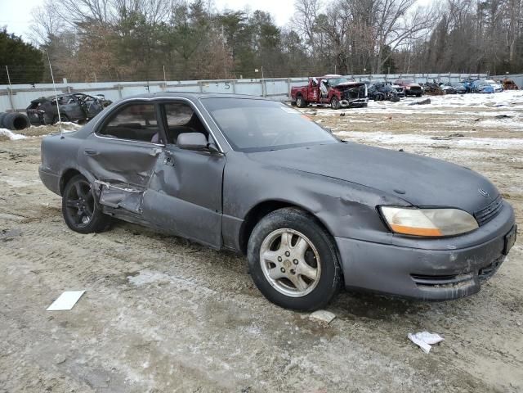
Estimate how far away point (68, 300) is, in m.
3.186
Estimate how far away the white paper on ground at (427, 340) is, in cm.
264.3
